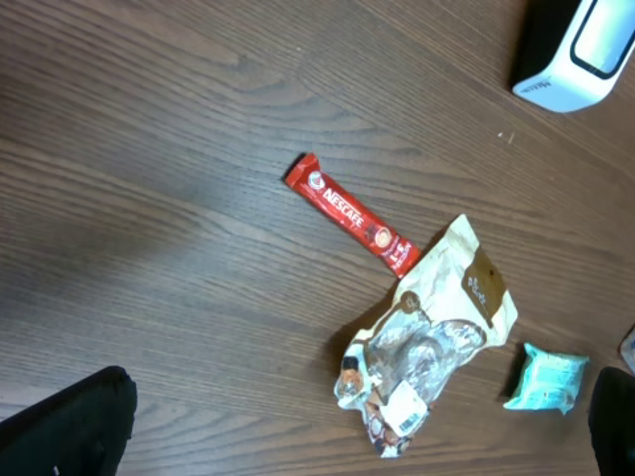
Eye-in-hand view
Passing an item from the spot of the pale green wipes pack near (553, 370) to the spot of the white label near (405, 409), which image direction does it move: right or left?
Left
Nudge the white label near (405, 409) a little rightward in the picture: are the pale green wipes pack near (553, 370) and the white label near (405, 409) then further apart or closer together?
Closer together
